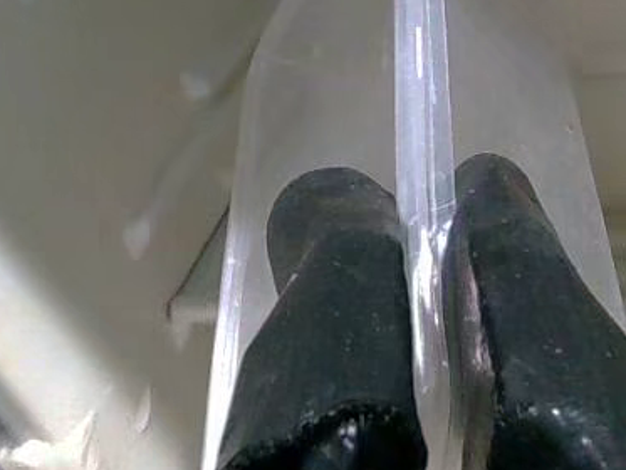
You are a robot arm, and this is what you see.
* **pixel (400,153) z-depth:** 8.6 cm
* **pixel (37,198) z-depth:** 27.5 cm
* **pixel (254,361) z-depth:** 6.3 cm
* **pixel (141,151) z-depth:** 33.4 cm
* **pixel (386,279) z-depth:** 6.7 cm
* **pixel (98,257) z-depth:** 30.9 cm
